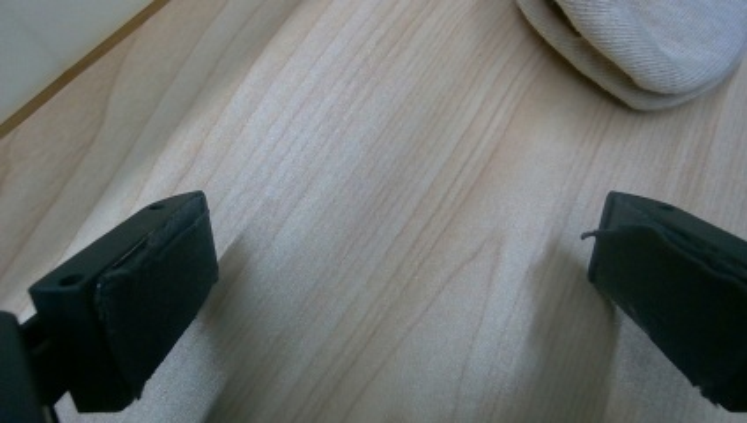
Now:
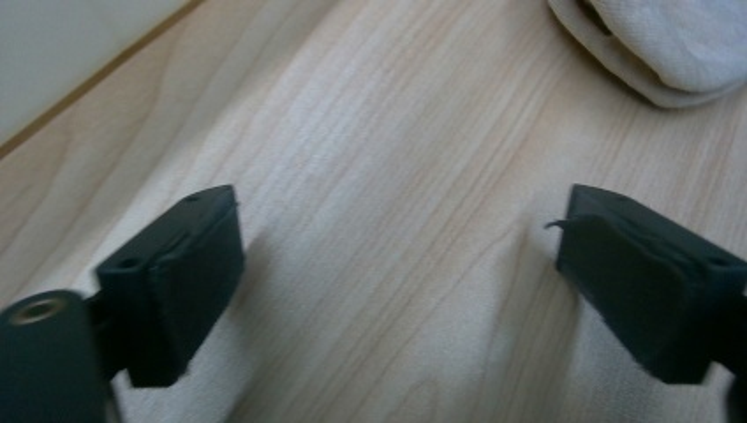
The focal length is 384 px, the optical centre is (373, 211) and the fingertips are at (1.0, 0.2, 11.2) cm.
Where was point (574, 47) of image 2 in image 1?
[545, 49]
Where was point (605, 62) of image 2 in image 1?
[577, 64]
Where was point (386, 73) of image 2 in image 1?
[348, 83]
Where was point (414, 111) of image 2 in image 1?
[378, 124]
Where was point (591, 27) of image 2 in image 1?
[560, 28]
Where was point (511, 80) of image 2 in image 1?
[480, 86]
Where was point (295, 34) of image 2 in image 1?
[250, 46]
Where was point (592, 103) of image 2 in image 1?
[565, 108]
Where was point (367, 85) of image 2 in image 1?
[327, 97]
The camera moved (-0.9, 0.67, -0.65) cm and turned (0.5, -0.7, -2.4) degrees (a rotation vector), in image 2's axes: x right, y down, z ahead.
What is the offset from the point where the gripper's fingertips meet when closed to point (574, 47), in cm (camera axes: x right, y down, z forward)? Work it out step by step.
Same point in image 1: (545, 49)
Lens distortion: small
With the camera's turn undone = (545, 49) rotated by (-0.5, 0.7, 2.4) degrees = (557, 59)
Shift in x = 557 − 574 = -17 px
Pixels from centre = 557 − 373 = 184 px
Depth = (focal length × move right − pixels from centre × move ahead) / shift = (384 × (-0.9) − 184 × (-0.65)) / (-17) = (-345.6 − (-119.6)) / (-17) = -226 / (-17) = 13.3 cm
Right of the camera = (x − centre x) × depth / focal length = (574 − 373) × 13.3 / 384 = 7.0 cm
Down from the camera = (y − centre y) × depth / focal length = (47 − 211) × 13.3 / 384 = -5.7 cm
Offset = (right, down, depth) − fingertips = (7.0, -5.7, 13.3) − (1.0, 0.2, 11.2) = (6.0, -5.9, 2.1) cm
Between the fingers? no
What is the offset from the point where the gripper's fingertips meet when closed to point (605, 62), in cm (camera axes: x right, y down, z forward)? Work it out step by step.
Same point in image 1: (577, 64)
Lens distortion: small
With the camera's turn undone = (577, 64) rotated by (-0.5, 0.7, 2.4) degrees = (588, 76)
Shift in x = 588 − 605 = -17 px
Pixels from centre = 588 − 373 = 215 px
Depth = (focal length × move right − pixels from centre × move ahead) / shift = (384 × (-0.9) − 215 × (-0.65)) / (-17) = (-345.6 − (-139.75)) / (-17) = -205.85 / (-17) = 12.1 cm
Right of the camera = (x − centre x) × depth / focal length = (605 − 373) × 12.1 / 384 = 7.3 cm
Down from the camera = (y − centre y) × depth / focal length = (62 − 211) × 12.1 / 384 = -4.7 cm
Offset = (right, down, depth) − fingertips = (7.3, -4.7, 12.1) − (1.0, 0.2, 11.2) = (6.3, -4.9, 0.9) cm
Between the fingers? no
